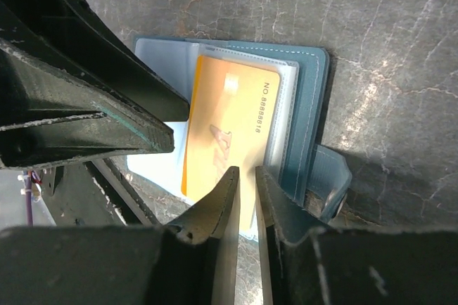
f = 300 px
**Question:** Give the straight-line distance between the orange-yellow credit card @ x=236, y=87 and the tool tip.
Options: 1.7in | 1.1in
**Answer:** 1.7in

